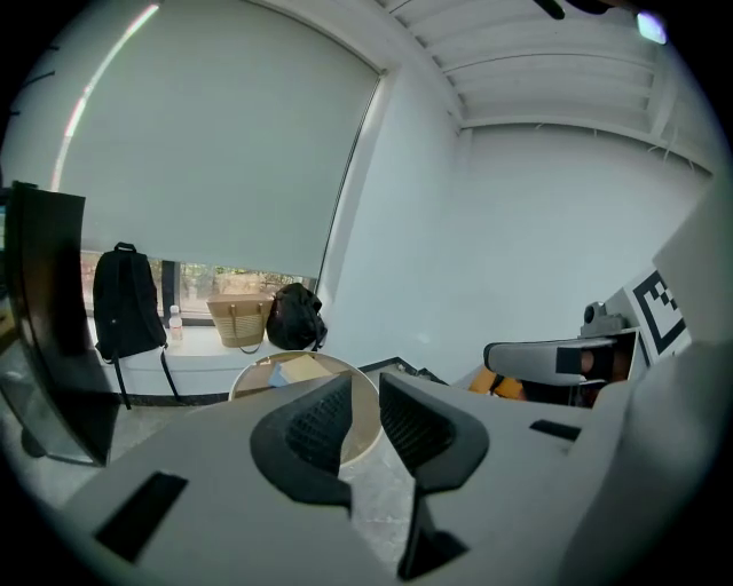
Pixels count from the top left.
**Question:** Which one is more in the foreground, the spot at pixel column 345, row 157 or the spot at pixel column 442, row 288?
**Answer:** The closer one is the spot at pixel column 345, row 157.

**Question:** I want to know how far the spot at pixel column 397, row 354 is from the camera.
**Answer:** Looks like 190.0 centimetres.

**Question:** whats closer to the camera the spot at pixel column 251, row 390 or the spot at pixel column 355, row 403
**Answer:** The spot at pixel column 251, row 390 is closer.

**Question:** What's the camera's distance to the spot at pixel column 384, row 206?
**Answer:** Maybe 116.7 centimetres.

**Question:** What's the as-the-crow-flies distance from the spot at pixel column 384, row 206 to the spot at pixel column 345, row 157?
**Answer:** About 47.4 centimetres apart.

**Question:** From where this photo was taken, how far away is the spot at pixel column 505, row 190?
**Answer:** Depth: 128.1 centimetres.

